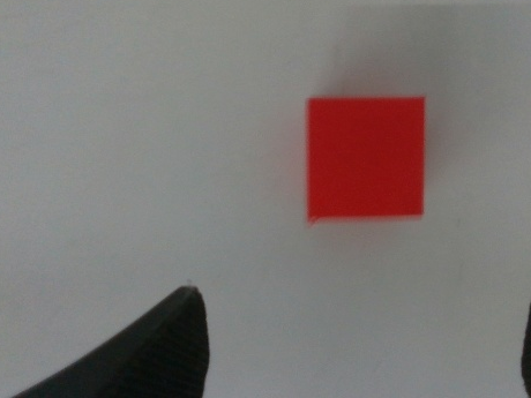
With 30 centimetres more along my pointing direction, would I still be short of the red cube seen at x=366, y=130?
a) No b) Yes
a)

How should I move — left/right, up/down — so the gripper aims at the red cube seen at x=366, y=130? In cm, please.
right: 0.5 centimetres, up: 1.9 centimetres

